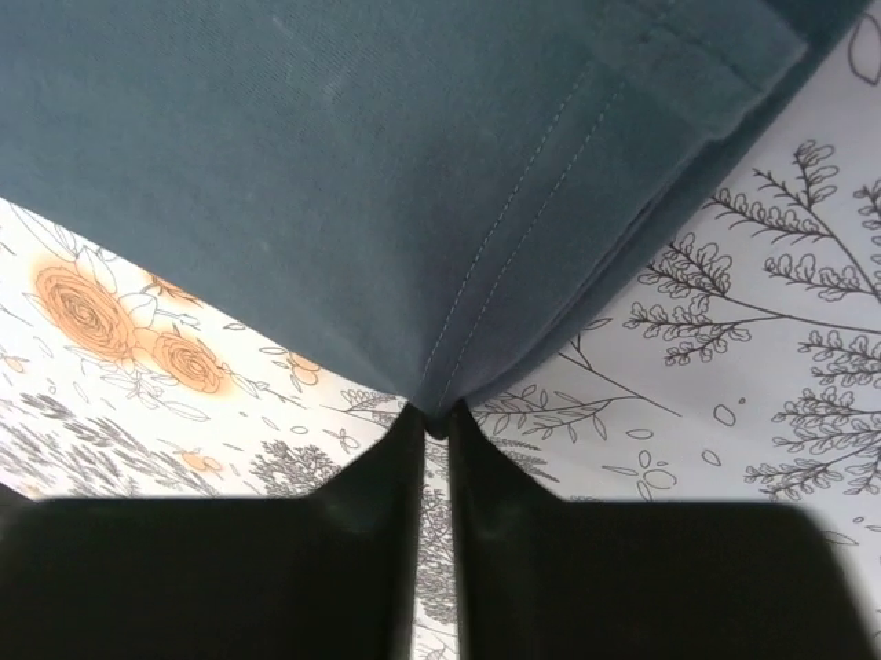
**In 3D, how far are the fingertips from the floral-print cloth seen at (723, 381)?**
71 mm

